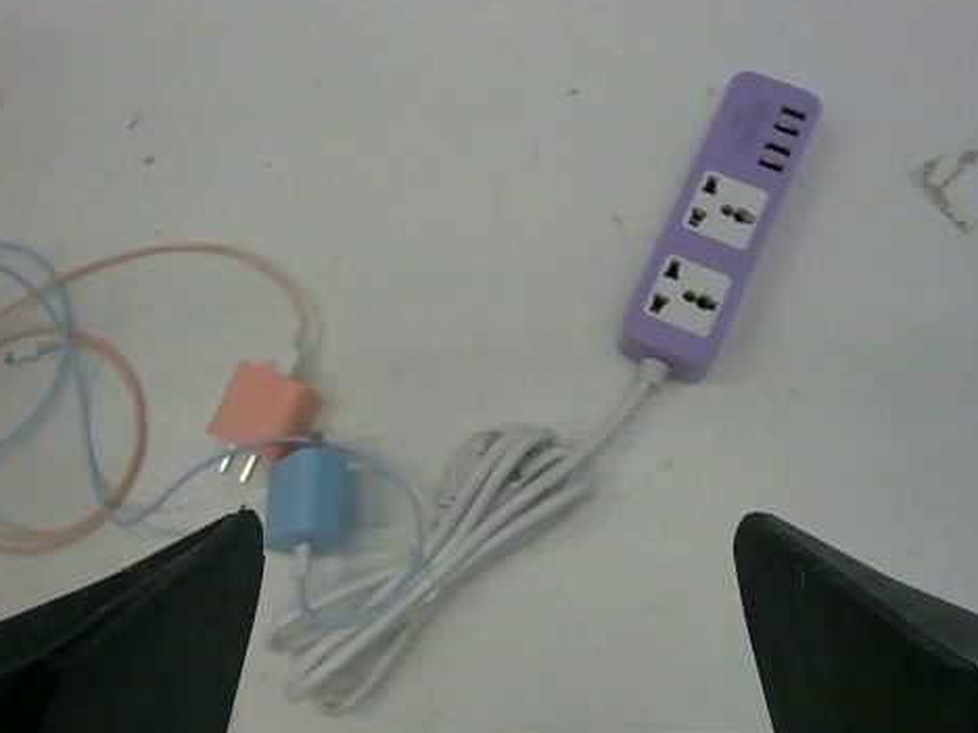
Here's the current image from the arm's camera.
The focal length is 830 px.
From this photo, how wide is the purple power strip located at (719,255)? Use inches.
1.9 in.
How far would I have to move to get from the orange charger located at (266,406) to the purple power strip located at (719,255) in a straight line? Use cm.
23.6 cm.
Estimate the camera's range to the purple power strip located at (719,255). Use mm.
402 mm.
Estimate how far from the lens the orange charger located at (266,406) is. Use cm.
41.0 cm.
